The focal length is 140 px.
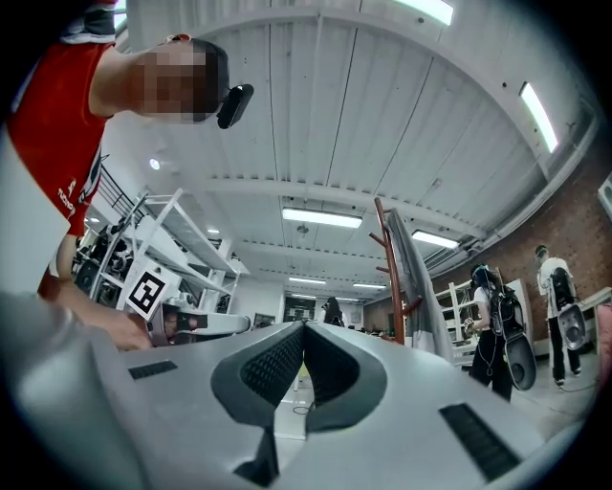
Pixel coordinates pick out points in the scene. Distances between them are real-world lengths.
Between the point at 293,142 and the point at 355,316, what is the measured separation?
6046 mm

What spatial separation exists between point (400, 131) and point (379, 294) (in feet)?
18.043

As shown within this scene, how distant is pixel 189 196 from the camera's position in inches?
101.15

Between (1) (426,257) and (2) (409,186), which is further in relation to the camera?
(1) (426,257)

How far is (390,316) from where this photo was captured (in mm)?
4729

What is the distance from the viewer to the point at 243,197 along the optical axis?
7.465ft

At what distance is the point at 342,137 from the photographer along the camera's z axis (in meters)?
1.356

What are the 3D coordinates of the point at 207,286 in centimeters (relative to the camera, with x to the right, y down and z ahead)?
(-166.9, 71.5, 212.4)

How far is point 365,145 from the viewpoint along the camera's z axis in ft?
4.569

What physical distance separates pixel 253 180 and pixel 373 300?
6043 mm

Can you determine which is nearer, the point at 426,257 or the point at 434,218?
the point at 434,218

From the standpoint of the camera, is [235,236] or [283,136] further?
[235,236]

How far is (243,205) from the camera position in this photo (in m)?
2.419

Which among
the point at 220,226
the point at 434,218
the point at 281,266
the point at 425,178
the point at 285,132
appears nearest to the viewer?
the point at 285,132

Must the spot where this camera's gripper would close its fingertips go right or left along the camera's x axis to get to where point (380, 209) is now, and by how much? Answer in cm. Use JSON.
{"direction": "right", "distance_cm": 36.6}

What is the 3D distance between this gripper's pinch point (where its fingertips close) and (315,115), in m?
1.752

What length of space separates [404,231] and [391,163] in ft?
5.134

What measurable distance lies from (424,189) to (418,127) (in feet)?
3.010

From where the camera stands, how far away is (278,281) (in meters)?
5.399

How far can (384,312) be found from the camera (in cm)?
506.1

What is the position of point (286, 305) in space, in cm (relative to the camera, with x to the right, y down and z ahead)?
(-76.5, 232.5, 520.8)

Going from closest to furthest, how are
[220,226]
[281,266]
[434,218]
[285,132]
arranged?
1. [285,132]
2. [434,218]
3. [220,226]
4. [281,266]

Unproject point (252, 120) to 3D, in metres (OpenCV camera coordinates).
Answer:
(-0.593, -1.375, 1.253)

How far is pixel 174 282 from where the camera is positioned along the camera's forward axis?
315.6 cm

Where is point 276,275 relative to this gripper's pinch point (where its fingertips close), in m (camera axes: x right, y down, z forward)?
(-1.003, 0.990, 4.684)

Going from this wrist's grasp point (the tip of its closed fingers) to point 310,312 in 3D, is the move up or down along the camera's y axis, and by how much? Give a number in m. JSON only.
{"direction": "down", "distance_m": 2.521}

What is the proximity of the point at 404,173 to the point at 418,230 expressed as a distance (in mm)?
946
